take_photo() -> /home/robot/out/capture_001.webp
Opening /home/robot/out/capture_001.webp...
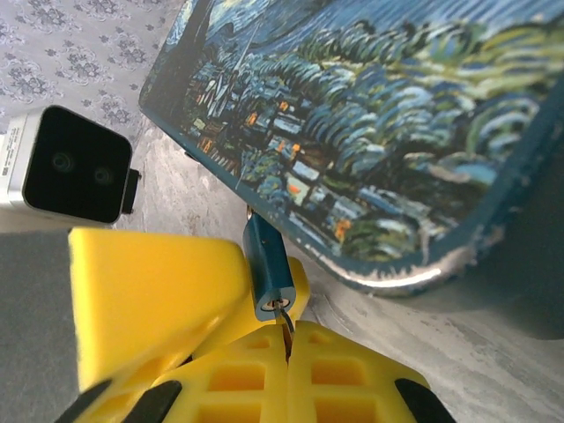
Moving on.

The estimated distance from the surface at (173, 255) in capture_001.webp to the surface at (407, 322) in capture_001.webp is 94 mm.
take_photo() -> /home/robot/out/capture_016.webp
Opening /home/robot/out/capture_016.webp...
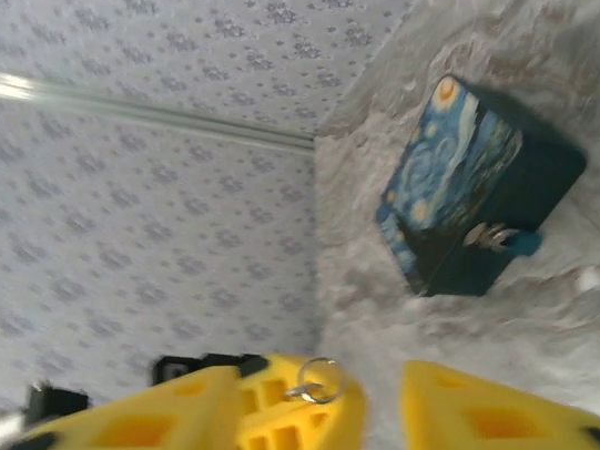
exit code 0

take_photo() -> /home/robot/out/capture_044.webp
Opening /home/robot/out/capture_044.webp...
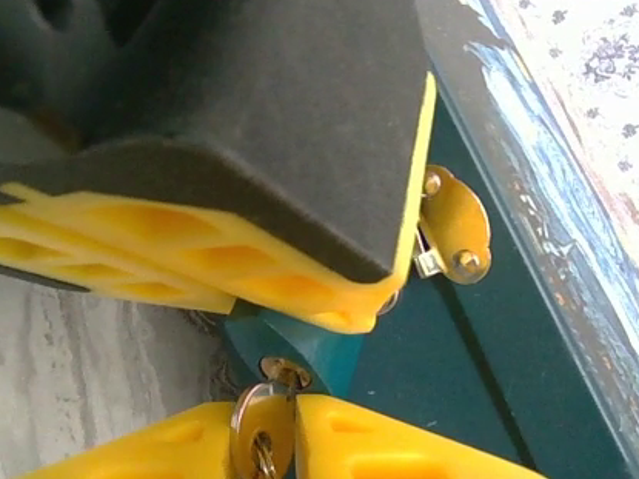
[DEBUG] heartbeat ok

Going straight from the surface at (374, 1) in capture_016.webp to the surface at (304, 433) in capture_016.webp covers 616 mm.
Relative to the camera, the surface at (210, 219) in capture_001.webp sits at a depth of 283 mm.
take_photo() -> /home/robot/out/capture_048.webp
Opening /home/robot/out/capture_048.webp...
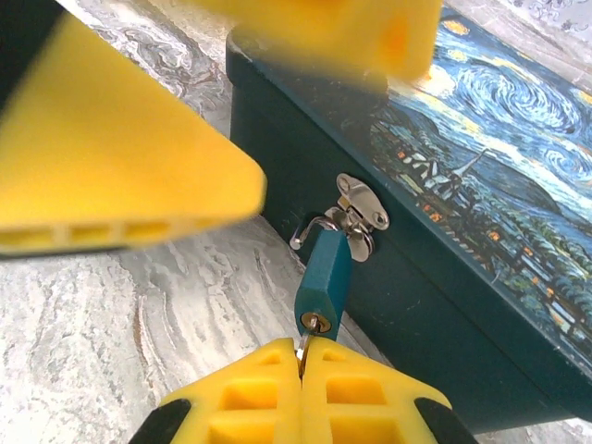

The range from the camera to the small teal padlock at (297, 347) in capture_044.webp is 90 mm.
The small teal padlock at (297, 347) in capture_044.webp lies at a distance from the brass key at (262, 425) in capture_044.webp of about 13 mm.
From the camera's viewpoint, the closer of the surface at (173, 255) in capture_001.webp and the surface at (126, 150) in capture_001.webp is the surface at (173, 255) in capture_001.webp.
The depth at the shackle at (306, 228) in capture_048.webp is 145 mm.
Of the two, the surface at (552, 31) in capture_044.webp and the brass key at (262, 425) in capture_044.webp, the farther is the surface at (552, 31) in capture_044.webp.
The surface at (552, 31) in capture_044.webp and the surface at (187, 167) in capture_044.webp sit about 576 mm from each other.
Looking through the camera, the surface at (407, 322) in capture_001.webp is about 130 mm away.
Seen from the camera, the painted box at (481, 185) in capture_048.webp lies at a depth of 112 mm.
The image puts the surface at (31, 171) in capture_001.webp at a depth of 125 mm.
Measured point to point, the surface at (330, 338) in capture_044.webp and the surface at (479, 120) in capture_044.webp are 61 mm apart.
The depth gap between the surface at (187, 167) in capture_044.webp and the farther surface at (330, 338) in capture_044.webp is 55 mm.
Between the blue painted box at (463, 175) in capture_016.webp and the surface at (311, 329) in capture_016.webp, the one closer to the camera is the blue painted box at (463, 175) in capture_016.webp.
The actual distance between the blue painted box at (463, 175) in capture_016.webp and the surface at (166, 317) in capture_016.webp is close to 589 mm.
